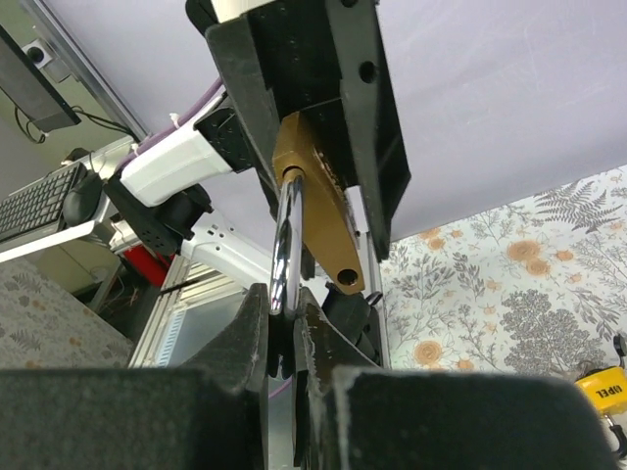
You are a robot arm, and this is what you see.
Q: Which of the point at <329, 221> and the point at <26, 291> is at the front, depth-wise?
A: It's the point at <329, 221>.
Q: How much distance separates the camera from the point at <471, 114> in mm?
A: 713 millimetres from the camera.
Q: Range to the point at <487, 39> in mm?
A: Roughly 641 millimetres.
